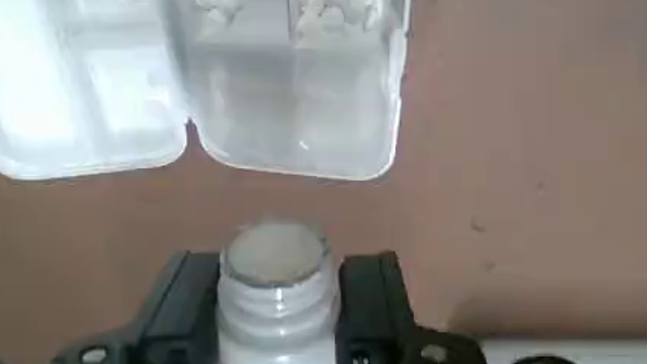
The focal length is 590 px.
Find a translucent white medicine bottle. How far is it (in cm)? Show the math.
Position in the image: (278, 279)
Edge pixels: (220, 339), (334, 334)
Span in the image = √((334 - 220)² + (339 - 334)²) = 114 px
Real span ≈ 2.3 cm
Depth = focal length × real span / span in the image = 590 × 2.3 / 114 = 11.9 cm
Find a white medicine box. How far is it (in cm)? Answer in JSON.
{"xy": [76, 50], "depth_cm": 20.2}
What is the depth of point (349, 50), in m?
0.194
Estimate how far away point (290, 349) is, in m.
0.117
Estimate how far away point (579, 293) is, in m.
0.316
